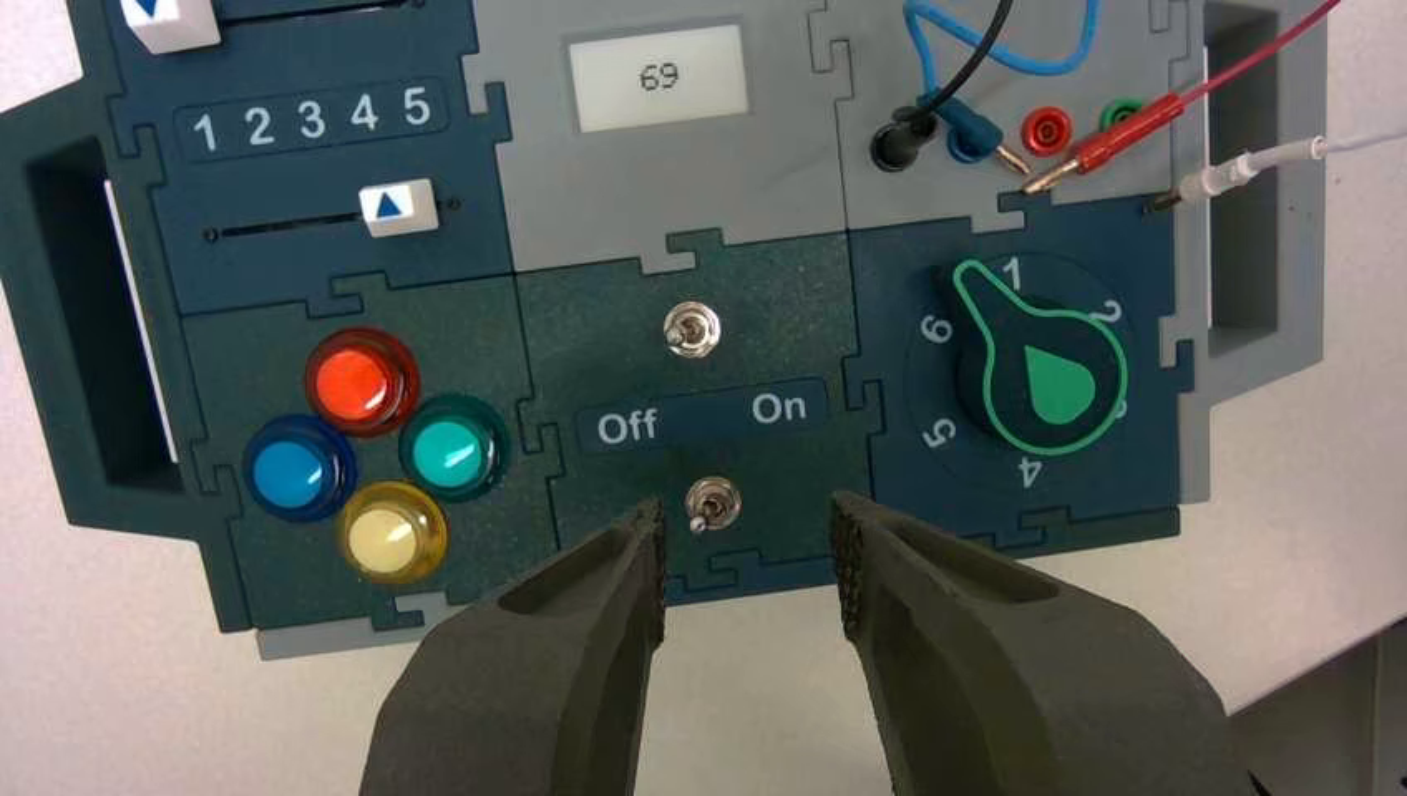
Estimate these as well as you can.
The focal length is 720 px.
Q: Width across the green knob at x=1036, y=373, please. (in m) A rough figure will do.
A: Roughly 0.05 metres.
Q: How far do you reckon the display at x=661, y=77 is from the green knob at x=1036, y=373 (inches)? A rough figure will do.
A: Roughly 5 inches.
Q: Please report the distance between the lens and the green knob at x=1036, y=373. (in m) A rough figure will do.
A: Roughly 0.20 metres.
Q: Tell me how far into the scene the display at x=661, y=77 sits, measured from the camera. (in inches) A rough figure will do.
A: Roughly 8 inches.
